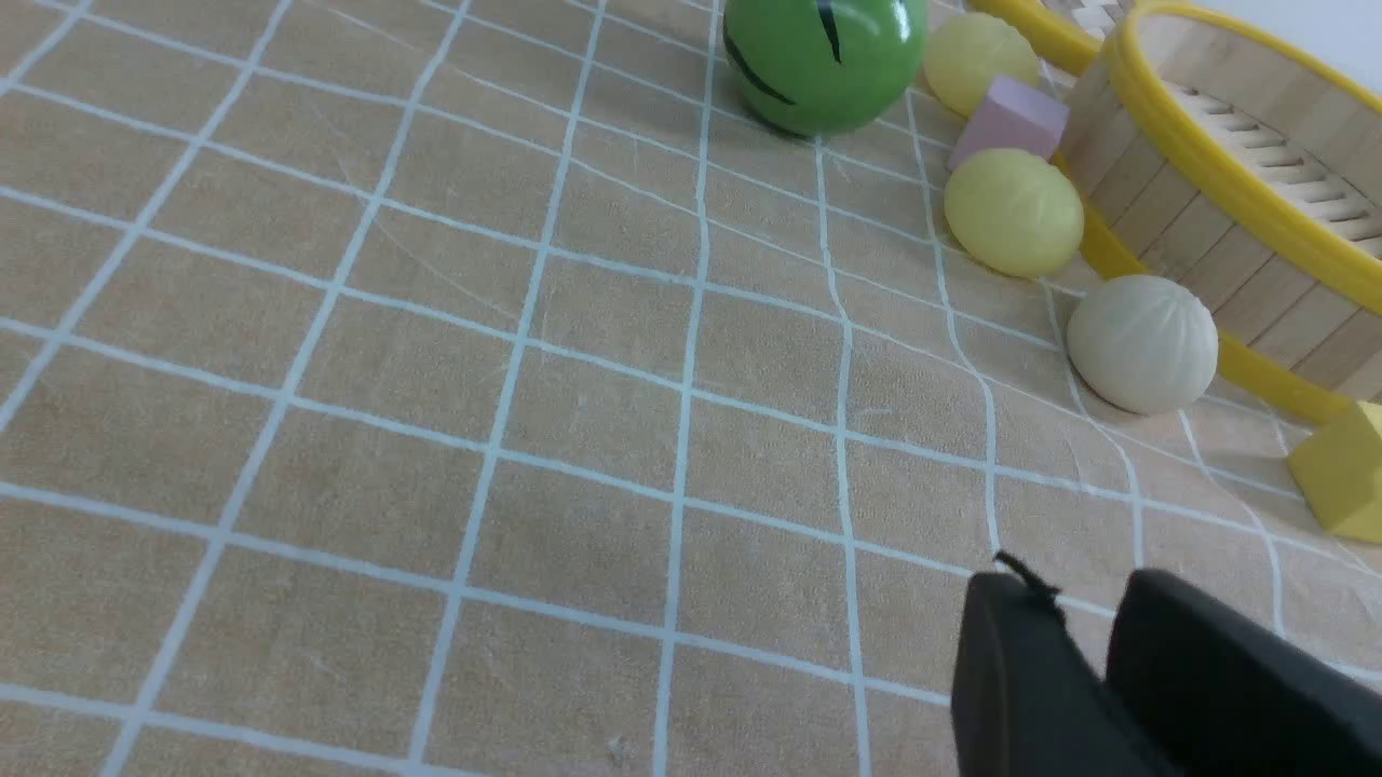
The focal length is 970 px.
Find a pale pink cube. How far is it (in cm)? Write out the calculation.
Position in the image: (1019, 117)
Edge pixels: (971, 118), (1049, 157)
Size in pixels = √((1049 − 971)² + (157 − 118)²) = 87 px
Real size ≈ 3.5 cm
Depth = focal length × real size ÷ size in pixels = 970 × 3.5 ÷ 87 = 39.0 cm
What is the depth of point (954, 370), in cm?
32.1
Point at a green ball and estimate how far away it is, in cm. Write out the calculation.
Position in the image: (823, 52)
Edge pixels: (734, 67), (918, 67)
Size in pixels = 918 − 734 = 184 px
Real size ≈ 6.8 cm
Depth = focal length × real size ÷ size in pixels = 970 × 6.8 ÷ 184 = 35.8 cm
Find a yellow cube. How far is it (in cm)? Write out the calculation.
Position in the image: (1336, 460)
Edge pixels: (1334, 418), (1334, 533)
Size in pixels = 533 − 418 = 115 px
Real size ≈ 4.2 cm
Depth = focal length × real size ÷ size in pixels = 970 × 4.2 ÷ 115 = 35.4 cm
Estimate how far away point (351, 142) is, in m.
0.286
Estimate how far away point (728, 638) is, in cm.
22.5
